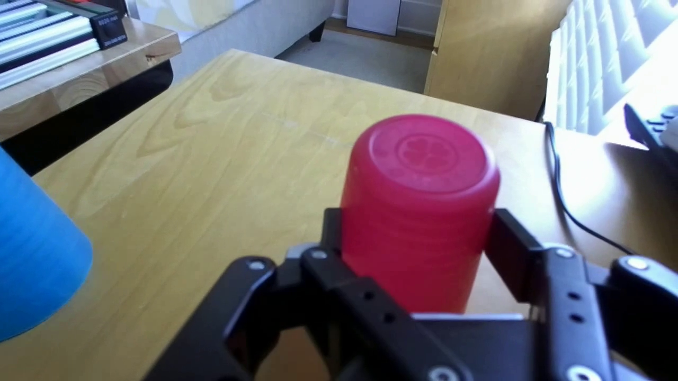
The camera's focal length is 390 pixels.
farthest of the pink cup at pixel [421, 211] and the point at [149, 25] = the point at [149, 25]
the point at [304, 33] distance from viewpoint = 208 cm
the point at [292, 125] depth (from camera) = 32 cm
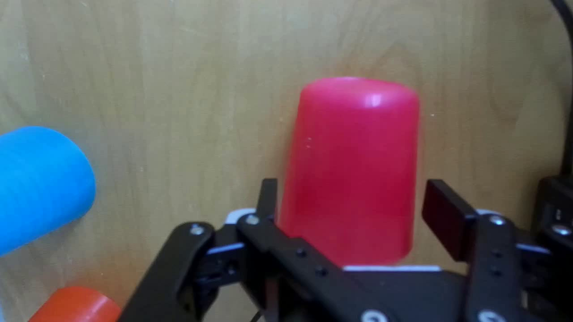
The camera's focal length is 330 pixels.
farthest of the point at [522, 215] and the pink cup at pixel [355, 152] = the point at [522, 215]
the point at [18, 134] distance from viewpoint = 22 cm
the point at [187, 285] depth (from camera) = 9 cm
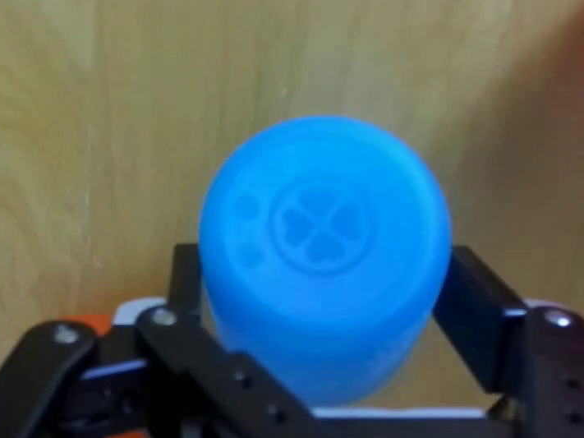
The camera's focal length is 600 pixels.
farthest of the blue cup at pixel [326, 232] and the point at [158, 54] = the point at [158, 54]
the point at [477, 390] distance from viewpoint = 25 cm
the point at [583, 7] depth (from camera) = 20 cm
